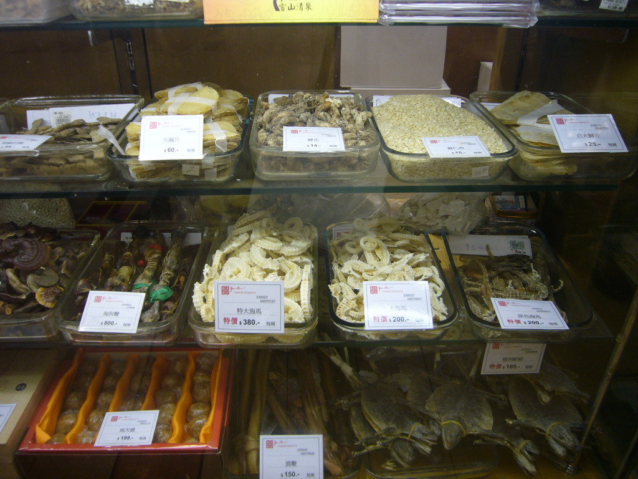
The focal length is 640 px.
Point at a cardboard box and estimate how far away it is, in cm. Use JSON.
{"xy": [393, 55], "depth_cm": 105.4}
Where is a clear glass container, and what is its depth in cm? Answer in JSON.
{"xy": [143, 328], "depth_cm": 94.1}
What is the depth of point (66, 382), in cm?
110.8
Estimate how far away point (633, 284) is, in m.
0.994
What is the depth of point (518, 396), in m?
1.139
